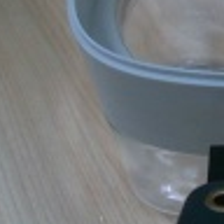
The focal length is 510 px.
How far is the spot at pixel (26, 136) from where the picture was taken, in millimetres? It's roughly 224 millimetres from the lens.
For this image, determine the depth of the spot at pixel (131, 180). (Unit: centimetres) The depth is 20.6 centimetres.
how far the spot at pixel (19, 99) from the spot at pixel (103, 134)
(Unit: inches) They're about 1.6 inches apart.
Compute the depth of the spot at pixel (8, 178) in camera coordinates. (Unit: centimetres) 21.7 centimetres from the camera.
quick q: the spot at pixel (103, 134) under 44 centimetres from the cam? Yes.
